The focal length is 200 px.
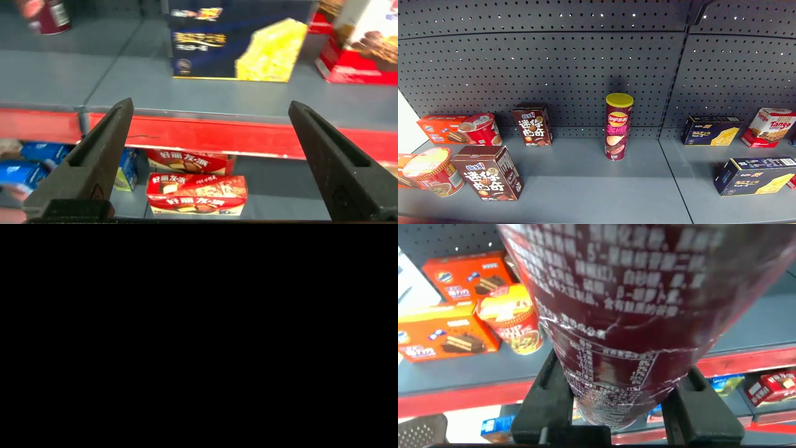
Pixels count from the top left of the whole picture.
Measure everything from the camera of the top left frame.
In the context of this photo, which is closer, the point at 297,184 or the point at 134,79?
the point at 134,79

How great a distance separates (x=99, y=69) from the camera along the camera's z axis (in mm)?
306

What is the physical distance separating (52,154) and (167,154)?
268 mm

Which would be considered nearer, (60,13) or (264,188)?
(60,13)

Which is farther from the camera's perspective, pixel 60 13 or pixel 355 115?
pixel 60 13

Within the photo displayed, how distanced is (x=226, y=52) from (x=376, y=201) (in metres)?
0.223

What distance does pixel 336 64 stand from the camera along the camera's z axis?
26.7 centimetres

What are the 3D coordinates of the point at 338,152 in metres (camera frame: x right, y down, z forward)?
(0.058, 0.017, 0.083)

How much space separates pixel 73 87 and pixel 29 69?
0.292ft

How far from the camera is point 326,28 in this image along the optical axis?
392mm

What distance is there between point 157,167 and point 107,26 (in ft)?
1.187

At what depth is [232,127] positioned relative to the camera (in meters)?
0.244

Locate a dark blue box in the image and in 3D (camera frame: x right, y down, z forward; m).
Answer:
(236,40), at (0.047, -0.087, 0.248)

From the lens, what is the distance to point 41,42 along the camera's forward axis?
14.14 inches

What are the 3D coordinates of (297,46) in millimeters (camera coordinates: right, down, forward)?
(120, -81, 247)

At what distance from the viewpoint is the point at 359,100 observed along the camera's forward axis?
0.260m

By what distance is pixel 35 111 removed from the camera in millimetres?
255

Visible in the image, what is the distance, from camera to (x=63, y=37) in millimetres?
376
